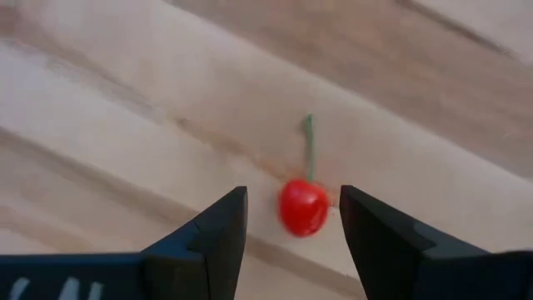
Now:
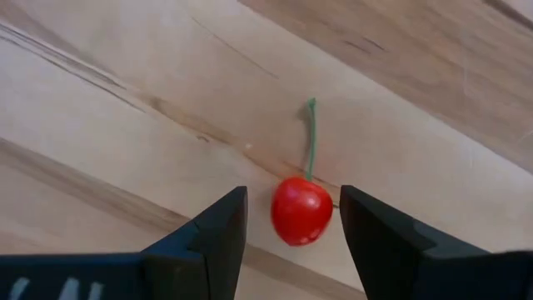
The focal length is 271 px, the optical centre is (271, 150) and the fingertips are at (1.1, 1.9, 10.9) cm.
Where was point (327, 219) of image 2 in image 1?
[327, 214]
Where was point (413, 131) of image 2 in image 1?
[401, 139]
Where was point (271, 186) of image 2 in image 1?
[276, 187]
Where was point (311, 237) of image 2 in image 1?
[313, 229]
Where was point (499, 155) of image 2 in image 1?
[481, 157]
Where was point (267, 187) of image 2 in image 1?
[272, 188]
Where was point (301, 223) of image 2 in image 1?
[303, 218]
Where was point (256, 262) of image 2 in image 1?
[263, 253]
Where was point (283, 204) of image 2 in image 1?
[287, 202]
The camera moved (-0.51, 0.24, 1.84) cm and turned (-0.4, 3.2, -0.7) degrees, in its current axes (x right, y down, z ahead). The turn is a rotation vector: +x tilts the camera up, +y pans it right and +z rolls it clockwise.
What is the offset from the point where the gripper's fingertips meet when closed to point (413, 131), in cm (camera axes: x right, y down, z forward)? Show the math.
In image 1: (401, 139)
Lens distortion: small
Without the rotation = (401, 139) rotated by (0.4, -3.2, 0.7) degrees = (383, 139)
Shift in x = 383 - 413 = -30 px
Pixels from centre = 383 - 271 = 112 px
Depth = (focal length * move right - pixels from centre * move ahead) / shift = (271 * (-0.51) - 112 * 1.84) / (-30) = (-138.21 - 206.08) / (-30) = -344.29 / (-30) = 11.5 cm
Right of the camera = (x - centre x) * depth / focal length = (413 - 271) * 11.5 / 271 = 6.0 cm
Down from the camera = (y - centre y) * depth / focal length = (131 - 150) * 11.5 / 271 = -0.8 cm
Offset = (right, down, depth) - fingertips = (6.0, -0.8, 11.5) - (1.1, 1.9, 10.9) = (4.9, -2.7, 0.6) cm
Between the fingers? no
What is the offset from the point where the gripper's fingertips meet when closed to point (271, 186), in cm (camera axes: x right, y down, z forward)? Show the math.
In image 1: (276, 187)
Lens distortion: small
Without the rotation = (276, 187) rotated by (0.4, -3.2, 0.7) degrees = (260, 185)
Shift in x = 260 - 271 = -11 px
Pixels from centre = 260 - 271 = -11 px
Depth = (focal length * move right - pixels from centre * move ahead) / shift = (271 * (-0.51) - (-11) * 1.84) / (-11) = (-138.21 - (-20.24)) / (-11) = -117.97 / (-11) = 10.7 cm
Right of the camera = (x - centre x) * depth / focal length = (271 - 271) * 10.7 / 271 = 0.0 cm
Down from the camera = (y - centre y) * depth / focal length = (186 - 150) * 10.7 / 271 = 1.4 cm
Offset = (right, down, depth) - fingertips = (0.0, 1.4, 10.7) - (1.1, 1.9, 10.9) = (-1.1, -0.5, -0.2) cm
Between the fingers? yes
